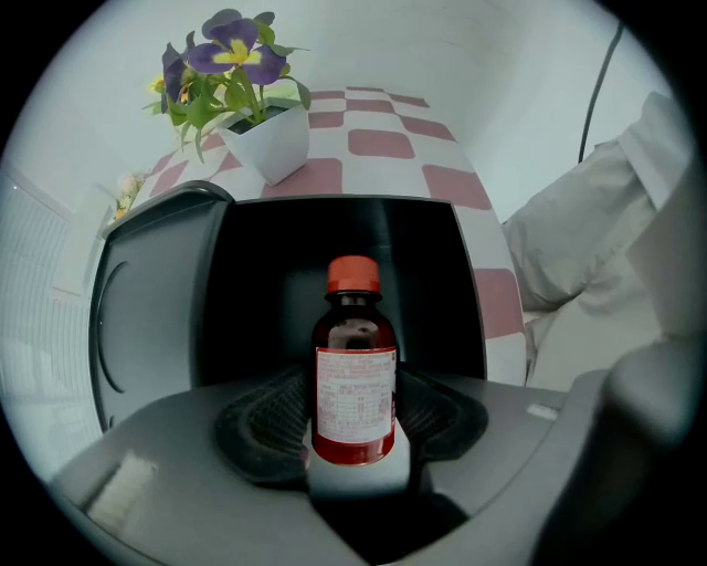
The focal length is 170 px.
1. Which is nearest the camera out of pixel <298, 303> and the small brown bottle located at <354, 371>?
the small brown bottle located at <354, 371>
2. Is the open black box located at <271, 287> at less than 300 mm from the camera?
yes
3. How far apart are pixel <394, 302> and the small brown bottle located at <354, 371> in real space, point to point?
74 mm
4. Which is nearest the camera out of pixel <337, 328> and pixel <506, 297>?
pixel <337, 328>
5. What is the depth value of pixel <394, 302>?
130 mm
